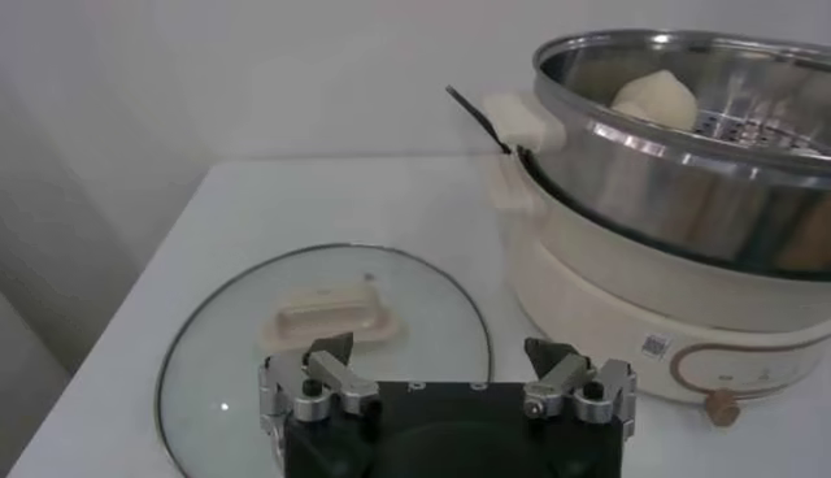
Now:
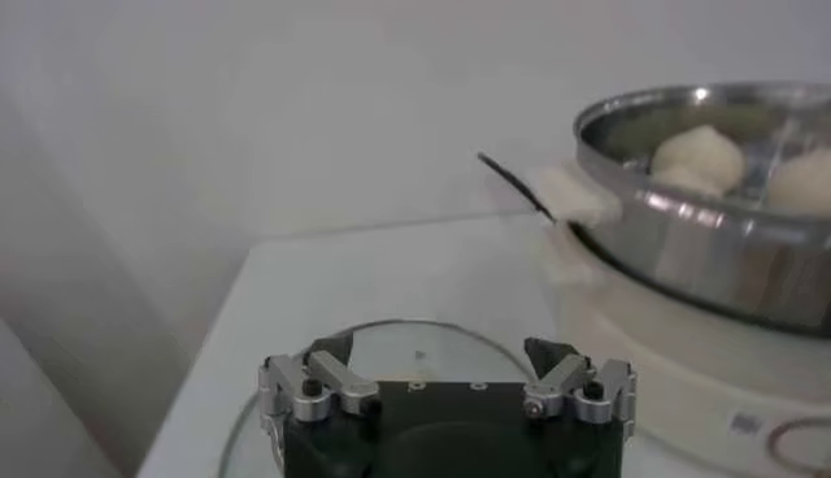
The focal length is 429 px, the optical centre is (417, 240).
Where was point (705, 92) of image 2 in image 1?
[666, 39]
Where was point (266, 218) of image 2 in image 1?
[220, 137]
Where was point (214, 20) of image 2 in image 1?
out of view
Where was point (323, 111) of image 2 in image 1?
[284, 23]
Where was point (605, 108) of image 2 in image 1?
[570, 45]
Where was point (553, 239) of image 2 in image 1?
[504, 170]
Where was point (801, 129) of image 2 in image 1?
[750, 80]
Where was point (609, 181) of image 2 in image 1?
[561, 108]
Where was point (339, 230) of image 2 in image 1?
[297, 156]
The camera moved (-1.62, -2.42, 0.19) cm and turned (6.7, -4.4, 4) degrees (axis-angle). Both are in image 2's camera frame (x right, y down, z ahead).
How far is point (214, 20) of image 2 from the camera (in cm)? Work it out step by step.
In image 1: out of view, so can't triangulate
Estimated depth ≈ 51.2 cm
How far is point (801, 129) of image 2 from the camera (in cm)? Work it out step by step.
In image 1: (750, 80)
Lens distortion: small
With the camera's turn undone = (750, 80) rotated by (-6.7, 4.4, -4) degrees = (780, 103)
Shift in y = 103 - 129 = -26 px
Pixels from centre = 103 - 240 = -137 px
Depth = (focal length * move down - pixels from centre * move ahead) / shift = (429 * (-2.42) - (-137) * 0.19) / (-26) = (-1038.18 - (-26.03)) / (-26) = -1012.15 / (-26) = 38.9 cm
